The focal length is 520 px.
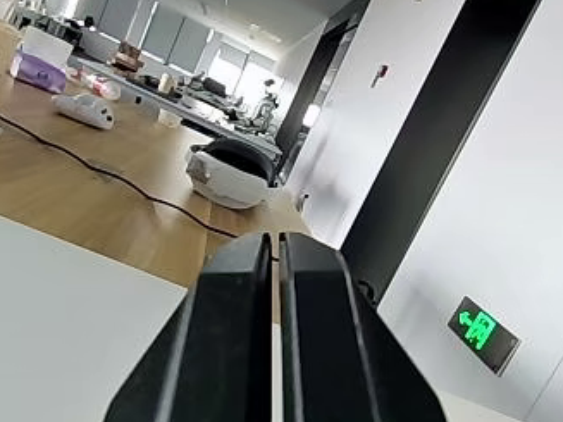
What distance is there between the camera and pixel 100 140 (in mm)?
948

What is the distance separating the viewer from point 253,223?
0.86 metres

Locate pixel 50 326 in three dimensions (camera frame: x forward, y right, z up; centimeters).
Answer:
(33.3, -14.7, -7.4)

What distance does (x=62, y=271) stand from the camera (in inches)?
16.12

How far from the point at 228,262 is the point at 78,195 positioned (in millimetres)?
575

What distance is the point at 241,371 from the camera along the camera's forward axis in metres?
0.06

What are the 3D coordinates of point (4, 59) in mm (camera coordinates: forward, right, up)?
(907, -477, 261)

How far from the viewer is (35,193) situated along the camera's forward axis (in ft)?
1.82

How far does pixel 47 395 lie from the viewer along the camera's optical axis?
0.27 metres

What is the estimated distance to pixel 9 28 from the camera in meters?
0.90

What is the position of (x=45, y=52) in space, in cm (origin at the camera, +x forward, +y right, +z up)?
(113.7, -50.9, 34.2)

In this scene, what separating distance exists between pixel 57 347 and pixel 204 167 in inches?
23.82

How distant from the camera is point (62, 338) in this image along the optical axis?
0.33 meters

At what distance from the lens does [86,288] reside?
402 mm
